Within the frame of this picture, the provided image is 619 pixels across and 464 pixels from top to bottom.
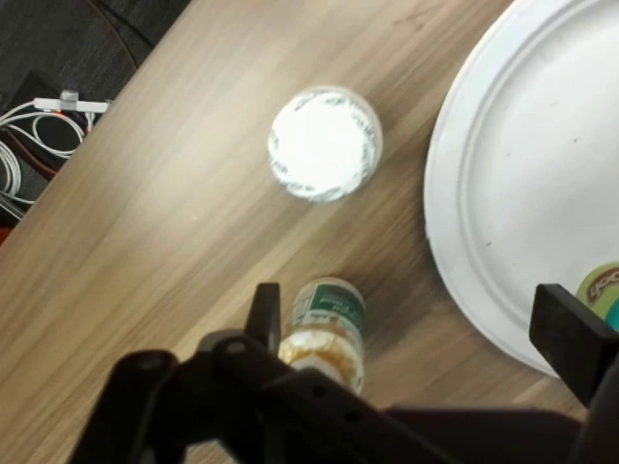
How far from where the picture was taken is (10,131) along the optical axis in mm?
1403

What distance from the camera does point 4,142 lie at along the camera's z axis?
1415mm

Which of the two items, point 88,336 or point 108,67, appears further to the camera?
point 108,67

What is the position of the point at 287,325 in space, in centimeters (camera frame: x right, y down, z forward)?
(-1.0, 4.3, 21.7)

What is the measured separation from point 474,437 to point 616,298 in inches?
6.20

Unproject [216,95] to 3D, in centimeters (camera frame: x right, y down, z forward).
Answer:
(-4.9, -7.3, 25.3)

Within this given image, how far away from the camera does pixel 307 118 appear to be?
0.168m

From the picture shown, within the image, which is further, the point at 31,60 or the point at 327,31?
the point at 31,60

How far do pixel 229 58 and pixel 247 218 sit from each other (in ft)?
0.278

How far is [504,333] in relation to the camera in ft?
0.803

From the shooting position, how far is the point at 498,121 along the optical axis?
23.3 centimetres

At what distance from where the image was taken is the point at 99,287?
11.31 inches

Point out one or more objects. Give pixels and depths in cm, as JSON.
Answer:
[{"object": "wood-grained worktop", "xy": [161, 225], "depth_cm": 27.4}, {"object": "round white plate", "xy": [451, 193], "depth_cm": 23.0}, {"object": "cylindrical green-labelled bottle", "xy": [333, 306], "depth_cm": 22.5}, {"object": "squat white bottle", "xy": [325, 142], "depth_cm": 16.9}]

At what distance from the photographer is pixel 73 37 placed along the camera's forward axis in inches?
52.07

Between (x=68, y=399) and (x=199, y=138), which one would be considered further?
(x=68, y=399)

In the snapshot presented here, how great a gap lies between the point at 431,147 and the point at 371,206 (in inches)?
1.89

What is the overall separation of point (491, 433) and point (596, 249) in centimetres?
19.9

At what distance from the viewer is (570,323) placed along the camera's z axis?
134mm
